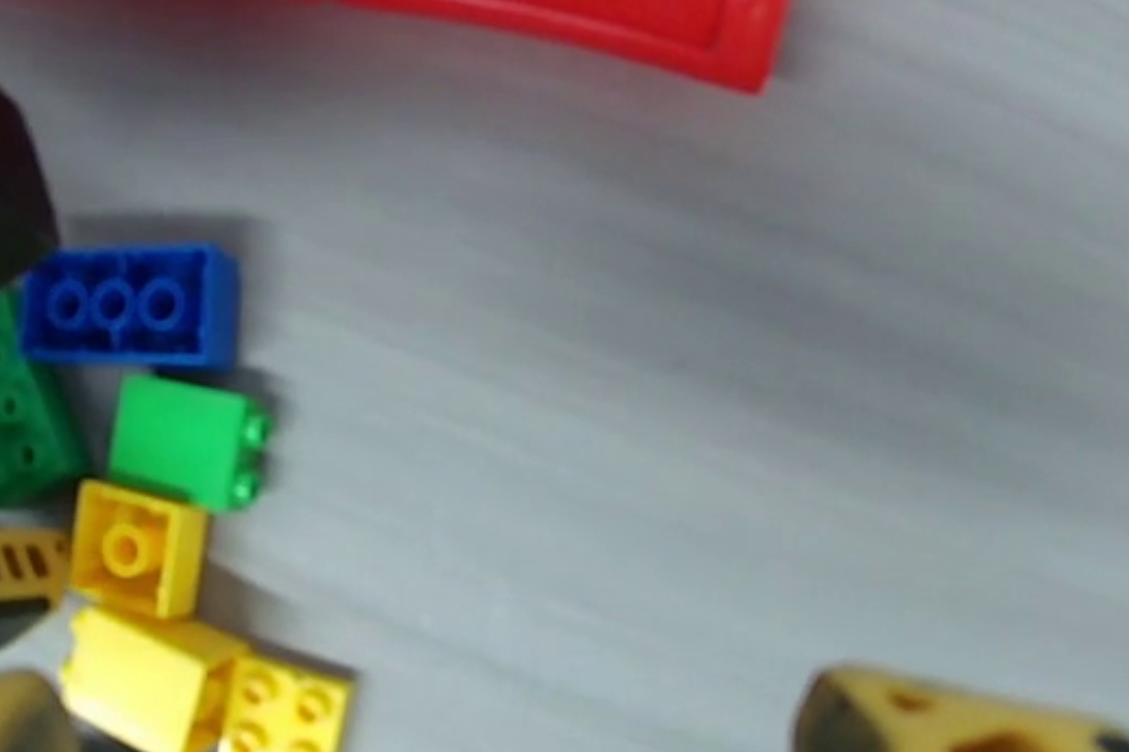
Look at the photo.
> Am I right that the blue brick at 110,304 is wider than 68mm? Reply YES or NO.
NO
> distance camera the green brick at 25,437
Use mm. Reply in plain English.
Its depth is about 242mm.
